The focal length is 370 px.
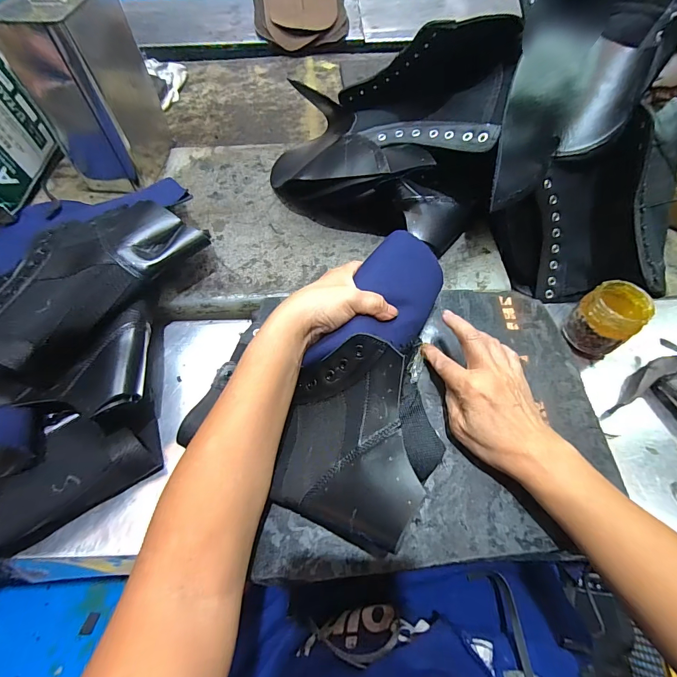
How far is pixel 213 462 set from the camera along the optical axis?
0.830ft

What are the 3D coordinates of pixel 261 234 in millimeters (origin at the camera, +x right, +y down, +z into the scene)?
(-101, -137, 473)

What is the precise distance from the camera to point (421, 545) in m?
0.303

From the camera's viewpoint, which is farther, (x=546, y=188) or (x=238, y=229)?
(x=238, y=229)

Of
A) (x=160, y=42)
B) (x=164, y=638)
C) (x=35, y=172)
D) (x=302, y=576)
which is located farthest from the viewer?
(x=160, y=42)

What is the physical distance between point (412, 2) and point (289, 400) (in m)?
1.063

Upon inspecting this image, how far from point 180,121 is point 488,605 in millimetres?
872

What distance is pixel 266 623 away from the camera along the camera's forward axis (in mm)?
371

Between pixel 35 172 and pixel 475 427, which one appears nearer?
pixel 475 427

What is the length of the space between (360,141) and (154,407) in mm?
379

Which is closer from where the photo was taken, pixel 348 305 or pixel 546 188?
pixel 348 305

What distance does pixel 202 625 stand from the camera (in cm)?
22.3

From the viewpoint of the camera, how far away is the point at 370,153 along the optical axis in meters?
0.408

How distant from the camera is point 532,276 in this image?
1.505ft

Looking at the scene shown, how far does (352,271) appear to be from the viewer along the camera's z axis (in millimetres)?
345

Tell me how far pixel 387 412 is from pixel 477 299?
19.7 cm

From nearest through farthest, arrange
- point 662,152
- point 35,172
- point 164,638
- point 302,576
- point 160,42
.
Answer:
point 164,638, point 302,576, point 662,152, point 35,172, point 160,42

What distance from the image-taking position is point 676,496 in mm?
346

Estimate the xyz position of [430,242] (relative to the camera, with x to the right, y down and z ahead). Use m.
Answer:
(0.109, -0.114, 0.430)

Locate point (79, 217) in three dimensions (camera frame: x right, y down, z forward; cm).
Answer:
(-33.6, -15.8, 46.3)

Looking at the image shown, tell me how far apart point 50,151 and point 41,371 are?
454 mm

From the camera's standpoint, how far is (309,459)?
294 mm

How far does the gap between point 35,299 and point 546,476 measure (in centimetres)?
48.7
